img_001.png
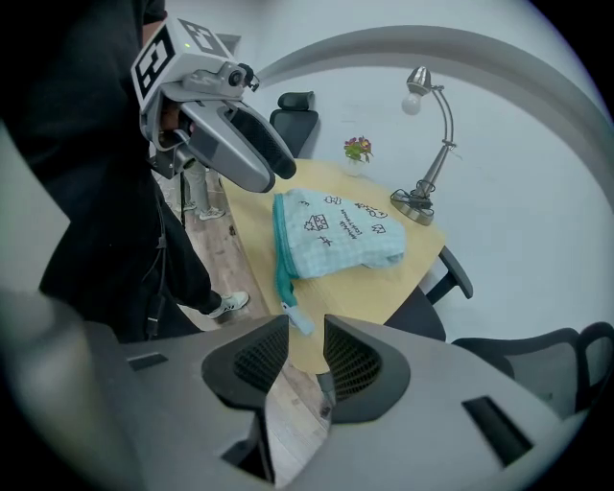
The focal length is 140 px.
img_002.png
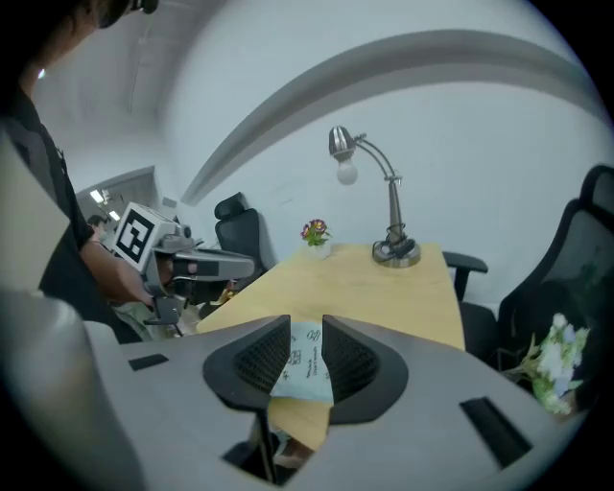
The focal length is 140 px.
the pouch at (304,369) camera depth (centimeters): 20
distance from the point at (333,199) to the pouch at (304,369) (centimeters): 73
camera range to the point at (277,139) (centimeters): 74
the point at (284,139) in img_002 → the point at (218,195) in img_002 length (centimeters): 94
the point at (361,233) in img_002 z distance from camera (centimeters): 76
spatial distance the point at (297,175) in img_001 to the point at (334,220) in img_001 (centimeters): 30
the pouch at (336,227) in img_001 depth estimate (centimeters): 18
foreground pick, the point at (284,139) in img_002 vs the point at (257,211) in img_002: point at (284,139) in img_002
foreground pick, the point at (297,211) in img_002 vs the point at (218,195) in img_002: point at (297,211) in img_002
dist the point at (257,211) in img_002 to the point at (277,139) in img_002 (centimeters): 55
